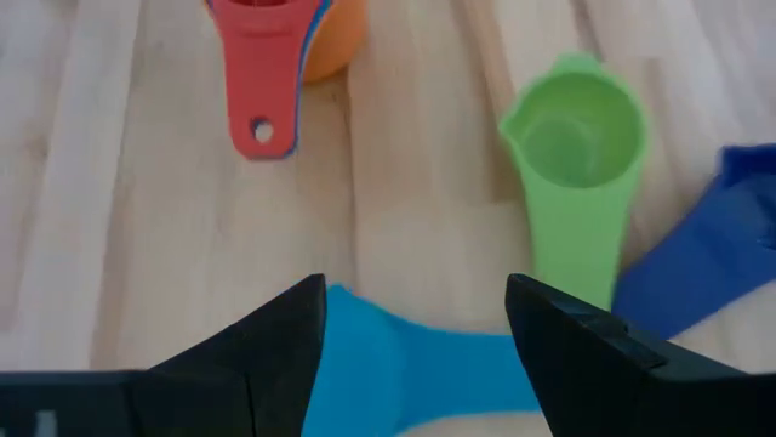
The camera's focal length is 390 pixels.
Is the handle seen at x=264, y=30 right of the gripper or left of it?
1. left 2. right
1
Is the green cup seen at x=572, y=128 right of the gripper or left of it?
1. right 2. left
1
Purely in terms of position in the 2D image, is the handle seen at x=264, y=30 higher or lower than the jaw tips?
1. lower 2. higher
2
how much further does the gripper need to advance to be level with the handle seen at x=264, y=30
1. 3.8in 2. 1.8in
1
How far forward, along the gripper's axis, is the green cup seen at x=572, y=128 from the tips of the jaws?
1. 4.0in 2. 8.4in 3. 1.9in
1
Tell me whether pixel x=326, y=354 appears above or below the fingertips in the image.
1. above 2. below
2
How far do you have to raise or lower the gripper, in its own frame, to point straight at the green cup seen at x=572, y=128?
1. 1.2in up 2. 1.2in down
1
